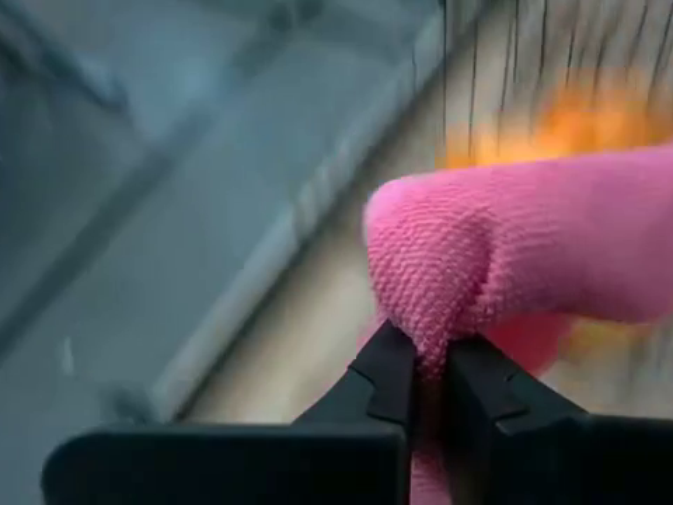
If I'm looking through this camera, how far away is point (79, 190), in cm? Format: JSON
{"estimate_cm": 185.6}
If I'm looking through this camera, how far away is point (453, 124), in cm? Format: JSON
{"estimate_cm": 44.1}
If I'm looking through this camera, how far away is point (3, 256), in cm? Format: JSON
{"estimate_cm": 182.6}
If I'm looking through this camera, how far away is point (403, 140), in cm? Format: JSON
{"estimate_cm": 45.0}
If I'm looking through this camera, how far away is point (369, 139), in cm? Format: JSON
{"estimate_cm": 45.9}
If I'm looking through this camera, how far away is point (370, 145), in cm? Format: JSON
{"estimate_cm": 45.9}
